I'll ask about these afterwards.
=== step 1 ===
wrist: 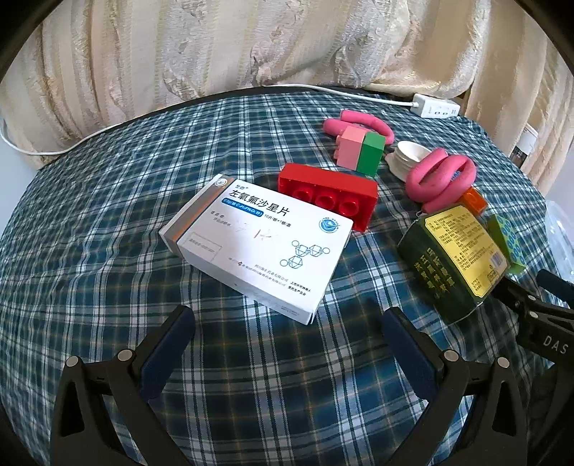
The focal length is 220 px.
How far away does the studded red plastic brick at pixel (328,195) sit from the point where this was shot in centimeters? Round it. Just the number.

13

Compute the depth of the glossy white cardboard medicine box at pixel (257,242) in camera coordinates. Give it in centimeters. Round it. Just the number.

12

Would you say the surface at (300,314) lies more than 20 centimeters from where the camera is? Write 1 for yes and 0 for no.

0

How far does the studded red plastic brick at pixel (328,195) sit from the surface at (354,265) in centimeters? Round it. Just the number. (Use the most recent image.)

5

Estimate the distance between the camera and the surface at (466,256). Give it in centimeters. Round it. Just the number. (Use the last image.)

10

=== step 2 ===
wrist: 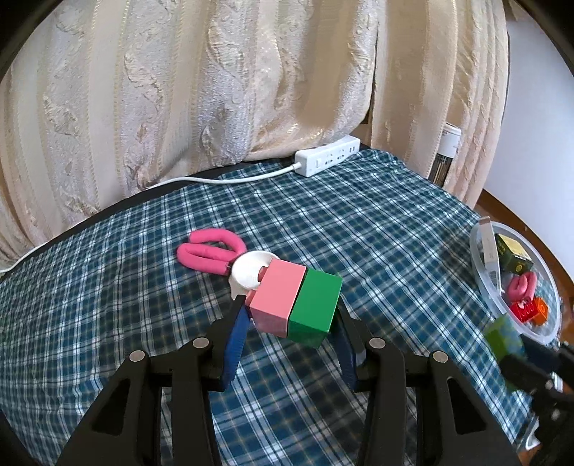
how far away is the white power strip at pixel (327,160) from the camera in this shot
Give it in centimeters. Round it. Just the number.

40

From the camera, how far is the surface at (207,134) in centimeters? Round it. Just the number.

32

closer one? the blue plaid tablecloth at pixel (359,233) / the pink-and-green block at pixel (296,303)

pink-and-green block

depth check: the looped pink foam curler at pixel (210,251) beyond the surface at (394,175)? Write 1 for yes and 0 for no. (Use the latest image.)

0

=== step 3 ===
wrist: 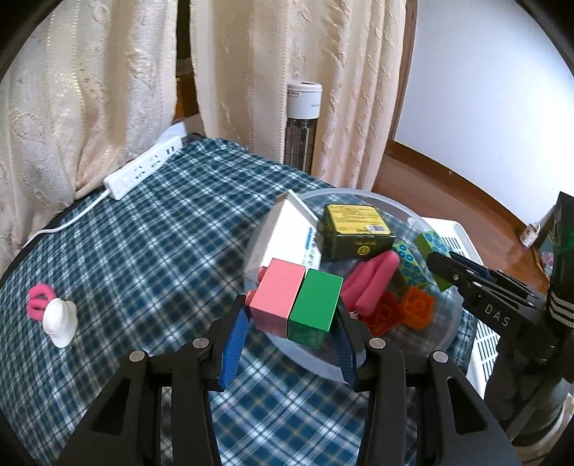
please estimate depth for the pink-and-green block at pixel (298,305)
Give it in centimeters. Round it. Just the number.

10

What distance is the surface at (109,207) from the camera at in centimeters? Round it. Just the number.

29

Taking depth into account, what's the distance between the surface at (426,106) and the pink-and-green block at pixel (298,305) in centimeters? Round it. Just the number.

249

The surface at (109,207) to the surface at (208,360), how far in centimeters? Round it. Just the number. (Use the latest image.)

38

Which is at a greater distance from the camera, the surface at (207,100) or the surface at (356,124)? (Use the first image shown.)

surface at (207,100)

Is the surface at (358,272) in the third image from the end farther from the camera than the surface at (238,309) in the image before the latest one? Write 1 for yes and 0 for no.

1

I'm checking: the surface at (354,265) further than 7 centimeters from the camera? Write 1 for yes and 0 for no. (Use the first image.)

1

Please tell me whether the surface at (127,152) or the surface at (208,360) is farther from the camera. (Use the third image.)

surface at (127,152)

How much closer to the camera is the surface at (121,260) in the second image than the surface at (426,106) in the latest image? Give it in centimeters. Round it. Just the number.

135

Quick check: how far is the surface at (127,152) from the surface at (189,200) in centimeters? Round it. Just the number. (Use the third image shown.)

16

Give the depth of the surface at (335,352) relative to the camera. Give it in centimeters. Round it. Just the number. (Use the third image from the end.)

10

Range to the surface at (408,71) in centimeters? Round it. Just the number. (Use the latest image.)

144

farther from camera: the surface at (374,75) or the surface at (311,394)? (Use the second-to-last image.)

surface at (374,75)

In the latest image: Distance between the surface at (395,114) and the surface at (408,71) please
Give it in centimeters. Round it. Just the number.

51

